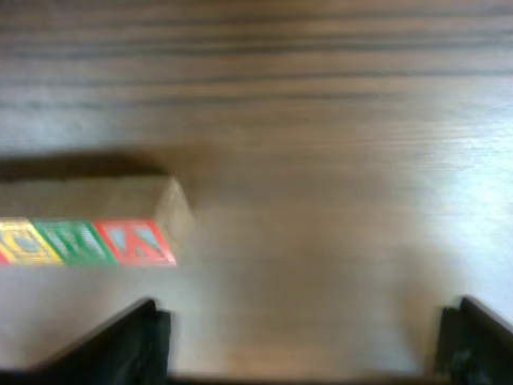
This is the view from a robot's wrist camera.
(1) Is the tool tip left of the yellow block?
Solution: No.
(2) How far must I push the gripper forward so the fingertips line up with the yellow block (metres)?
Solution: 0.066
